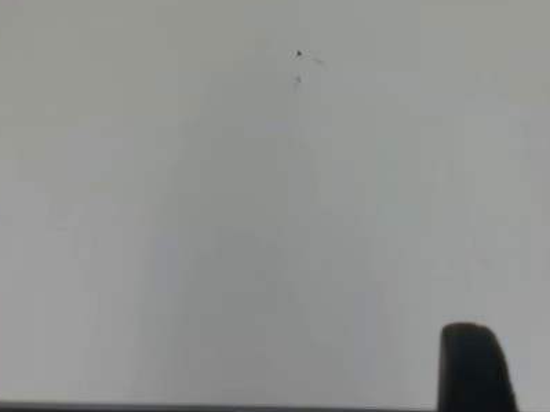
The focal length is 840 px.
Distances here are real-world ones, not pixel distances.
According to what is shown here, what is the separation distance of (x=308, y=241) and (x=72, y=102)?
0.19 metres

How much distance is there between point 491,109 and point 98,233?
0.26 metres

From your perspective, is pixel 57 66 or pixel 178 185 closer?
pixel 178 185

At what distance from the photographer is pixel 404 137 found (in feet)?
1.77

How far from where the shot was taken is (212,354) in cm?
48.7

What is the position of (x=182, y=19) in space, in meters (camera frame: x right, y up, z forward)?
(-0.064, 0.130, 0.595)

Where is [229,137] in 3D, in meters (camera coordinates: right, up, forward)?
(-0.029, 0.045, 0.550)

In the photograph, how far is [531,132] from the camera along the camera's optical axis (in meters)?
0.53

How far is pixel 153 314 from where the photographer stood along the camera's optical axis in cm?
50.1

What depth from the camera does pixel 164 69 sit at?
0.58 meters

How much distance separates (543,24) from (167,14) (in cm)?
26.1

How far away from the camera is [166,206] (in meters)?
0.53

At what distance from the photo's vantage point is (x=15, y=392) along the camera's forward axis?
48.9 centimetres

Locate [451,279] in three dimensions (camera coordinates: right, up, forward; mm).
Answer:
(104, -44, 495)

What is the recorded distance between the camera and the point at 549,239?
19.70 inches

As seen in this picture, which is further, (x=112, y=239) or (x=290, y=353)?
(x=112, y=239)

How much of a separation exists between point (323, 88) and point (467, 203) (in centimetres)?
12.5

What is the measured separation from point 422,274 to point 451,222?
39mm

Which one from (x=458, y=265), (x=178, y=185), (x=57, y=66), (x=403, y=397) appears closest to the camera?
(x=403, y=397)

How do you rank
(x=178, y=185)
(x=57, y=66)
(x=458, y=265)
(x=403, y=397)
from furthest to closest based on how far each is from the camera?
1. (x=57, y=66)
2. (x=178, y=185)
3. (x=458, y=265)
4. (x=403, y=397)

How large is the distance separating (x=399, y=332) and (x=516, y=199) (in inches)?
4.49

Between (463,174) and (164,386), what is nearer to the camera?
(164,386)

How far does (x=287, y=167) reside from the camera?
53.7cm
